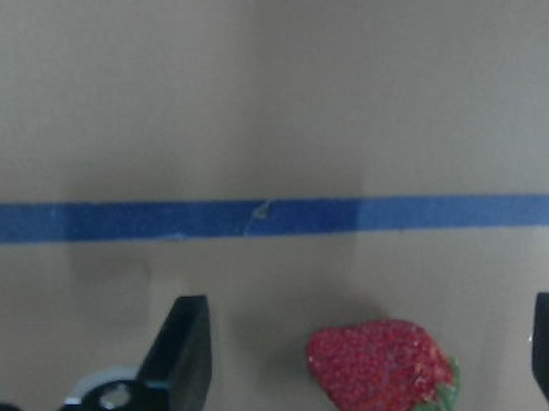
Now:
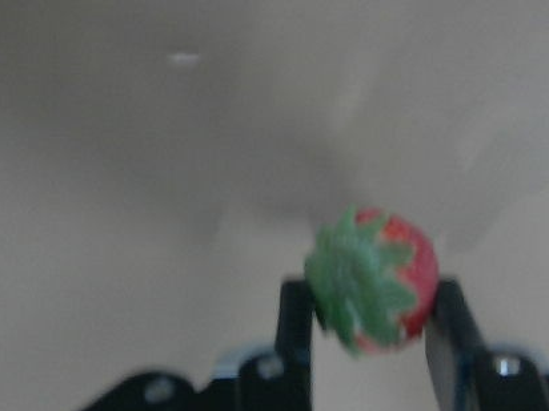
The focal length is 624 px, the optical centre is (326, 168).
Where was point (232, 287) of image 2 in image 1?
out of view
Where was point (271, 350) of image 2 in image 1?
on the gripper
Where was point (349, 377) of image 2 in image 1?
out of view
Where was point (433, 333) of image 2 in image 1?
on the gripper
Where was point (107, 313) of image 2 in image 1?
out of view
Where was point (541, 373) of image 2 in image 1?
on the gripper
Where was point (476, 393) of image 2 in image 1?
on the gripper
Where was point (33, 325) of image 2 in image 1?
out of view
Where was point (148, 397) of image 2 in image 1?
on the gripper
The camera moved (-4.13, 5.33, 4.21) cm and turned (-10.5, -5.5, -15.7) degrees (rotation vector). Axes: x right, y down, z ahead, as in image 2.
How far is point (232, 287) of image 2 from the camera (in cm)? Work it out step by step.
In image 1: out of view, so can't triangulate
Estimated depth ~ 17.2 cm
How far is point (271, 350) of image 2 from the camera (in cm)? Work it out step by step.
In image 1: it moves with the camera, so can't triangulate
Estimated depth ~ 12.0 cm
